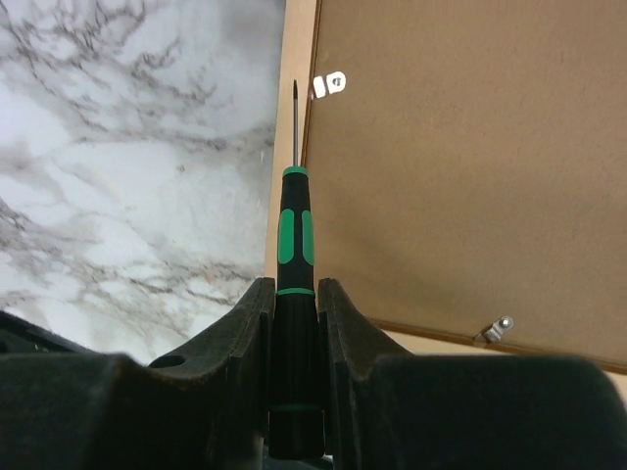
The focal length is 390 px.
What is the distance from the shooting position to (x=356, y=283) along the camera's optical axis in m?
0.211

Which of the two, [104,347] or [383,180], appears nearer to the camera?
[383,180]

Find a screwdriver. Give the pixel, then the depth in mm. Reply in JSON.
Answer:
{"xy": [295, 235], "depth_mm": 128}

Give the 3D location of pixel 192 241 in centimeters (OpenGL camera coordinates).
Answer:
(-7.6, -0.3, -23.7)

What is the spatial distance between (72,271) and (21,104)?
0.110m

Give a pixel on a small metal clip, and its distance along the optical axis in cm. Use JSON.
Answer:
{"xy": [331, 84], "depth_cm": 18.8}

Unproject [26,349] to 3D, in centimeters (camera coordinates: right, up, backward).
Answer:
(-21.8, -8.4, -28.6)

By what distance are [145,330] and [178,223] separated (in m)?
0.082

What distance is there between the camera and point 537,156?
178 mm

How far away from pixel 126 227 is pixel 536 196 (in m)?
0.234

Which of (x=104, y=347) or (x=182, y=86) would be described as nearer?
(x=182, y=86)

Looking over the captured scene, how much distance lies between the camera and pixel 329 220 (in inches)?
8.06

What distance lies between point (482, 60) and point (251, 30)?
11.6cm

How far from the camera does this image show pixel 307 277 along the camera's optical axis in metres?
0.121

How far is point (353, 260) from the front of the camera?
208 millimetres

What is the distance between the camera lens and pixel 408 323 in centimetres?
21.0

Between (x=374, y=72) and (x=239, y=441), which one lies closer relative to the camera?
(x=239, y=441)

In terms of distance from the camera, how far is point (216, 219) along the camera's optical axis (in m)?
0.230

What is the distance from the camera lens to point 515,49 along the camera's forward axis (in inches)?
6.65
